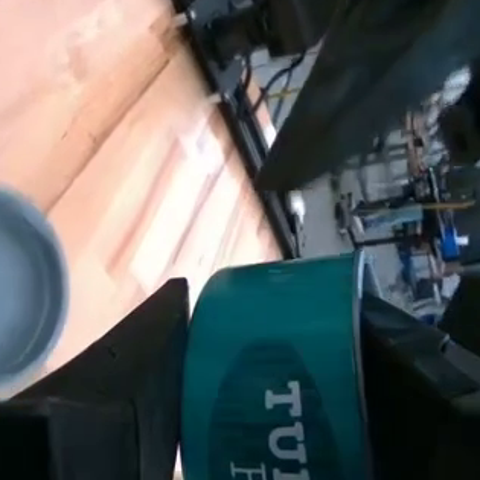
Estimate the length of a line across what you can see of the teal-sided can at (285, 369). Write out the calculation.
Actual size: about 3.0 cm
Edge pixels: (183, 373), (361, 367)
Size in the image = sqrt((361 - 183)^2 + (373 - 367)^2) = 178 px
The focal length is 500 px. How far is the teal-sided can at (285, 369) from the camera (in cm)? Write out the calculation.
Distance = focal length * actual size / size in the image = 500 * 3.0 / 178 = 8.4 cm
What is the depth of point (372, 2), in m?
0.120
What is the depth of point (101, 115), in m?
0.436
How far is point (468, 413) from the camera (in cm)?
5.5
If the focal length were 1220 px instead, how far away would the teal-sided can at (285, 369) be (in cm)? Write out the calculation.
Distance = focal length * actual size / size in the image = 1220 * 3.0 / 178 = 20.6 cm
